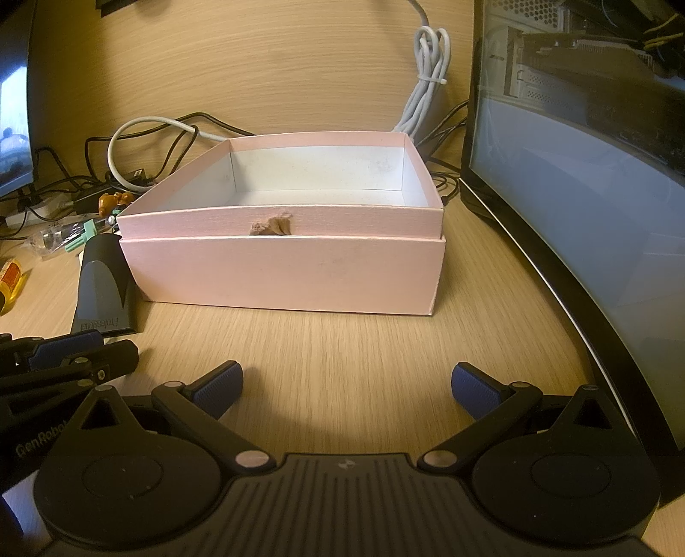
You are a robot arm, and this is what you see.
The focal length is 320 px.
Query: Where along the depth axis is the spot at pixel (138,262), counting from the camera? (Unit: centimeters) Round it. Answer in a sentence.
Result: The spot at pixel (138,262) lies at roughly 18 cm from the camera.
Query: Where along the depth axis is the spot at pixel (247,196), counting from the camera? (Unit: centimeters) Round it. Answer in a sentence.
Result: The spot at pixel (247,196) lies at roughly 33 cm from the camera.
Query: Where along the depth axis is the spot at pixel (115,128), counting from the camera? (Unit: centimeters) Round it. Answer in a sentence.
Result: The spot at pixel (115,128) lies at roughly 34 cm from the camera.
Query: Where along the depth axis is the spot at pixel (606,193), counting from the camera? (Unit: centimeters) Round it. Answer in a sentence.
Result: The spot at pixel (606,193) lies at roughly 12 cm from the camera.
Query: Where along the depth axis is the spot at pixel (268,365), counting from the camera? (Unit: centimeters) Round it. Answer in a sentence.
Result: The spot at pixel (268,365) lies at roughly 17 cm from the camera.
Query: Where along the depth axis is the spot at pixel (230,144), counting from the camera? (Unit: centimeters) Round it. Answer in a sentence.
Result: The spot at pixel (230,144) lies at roughly 31 cm from the camera.
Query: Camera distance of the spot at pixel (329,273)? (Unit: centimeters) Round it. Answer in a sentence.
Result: The spot at pixel (329,273) appears at a camera distance of 18 cm.
